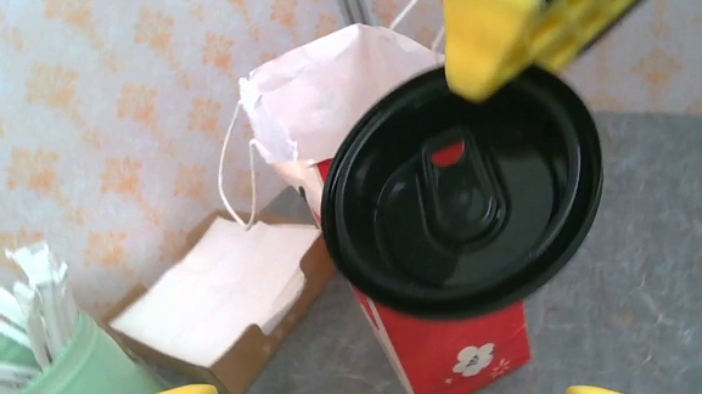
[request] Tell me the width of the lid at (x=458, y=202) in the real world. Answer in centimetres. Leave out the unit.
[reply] 8.8
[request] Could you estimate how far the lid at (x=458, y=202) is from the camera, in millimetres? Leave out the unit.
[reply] 161
